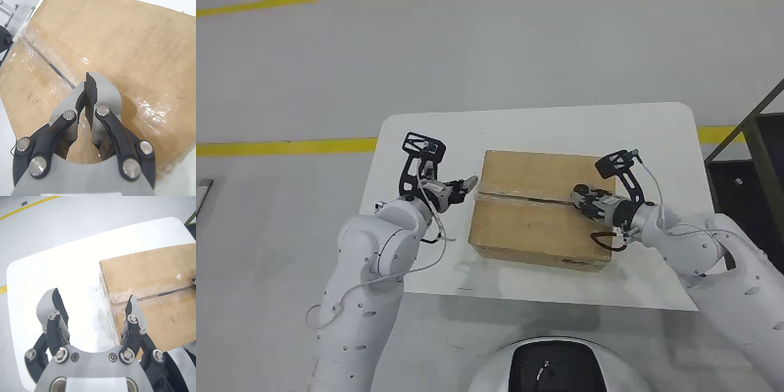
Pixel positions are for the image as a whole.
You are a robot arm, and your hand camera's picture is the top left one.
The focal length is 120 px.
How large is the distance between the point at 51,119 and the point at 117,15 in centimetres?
12.6

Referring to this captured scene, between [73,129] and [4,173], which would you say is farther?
[4,173]

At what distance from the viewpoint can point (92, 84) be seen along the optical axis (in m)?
0.109

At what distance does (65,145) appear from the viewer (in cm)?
8.4

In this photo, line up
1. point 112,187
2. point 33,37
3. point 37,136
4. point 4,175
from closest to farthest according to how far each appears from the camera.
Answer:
point 112,187, point 37,136, point 33,37, point 4,175

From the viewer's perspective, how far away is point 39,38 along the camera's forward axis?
0.188 metres

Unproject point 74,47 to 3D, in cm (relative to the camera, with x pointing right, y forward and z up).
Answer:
(-3.2, 15.0, 6.3)

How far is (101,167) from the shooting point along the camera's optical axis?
62 millimetres

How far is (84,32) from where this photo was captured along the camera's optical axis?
14.6cm

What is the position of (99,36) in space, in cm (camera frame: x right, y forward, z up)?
(0.1, 13.5, 7.0)

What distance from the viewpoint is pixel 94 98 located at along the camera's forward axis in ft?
0.335

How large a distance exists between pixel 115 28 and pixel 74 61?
6.1 cm

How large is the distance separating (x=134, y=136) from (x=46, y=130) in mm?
54

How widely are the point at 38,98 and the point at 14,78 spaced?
8.5 centimetres

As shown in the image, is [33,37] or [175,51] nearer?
[175,51]

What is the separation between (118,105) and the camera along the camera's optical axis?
9.9cm

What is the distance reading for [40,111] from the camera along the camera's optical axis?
16.3cm
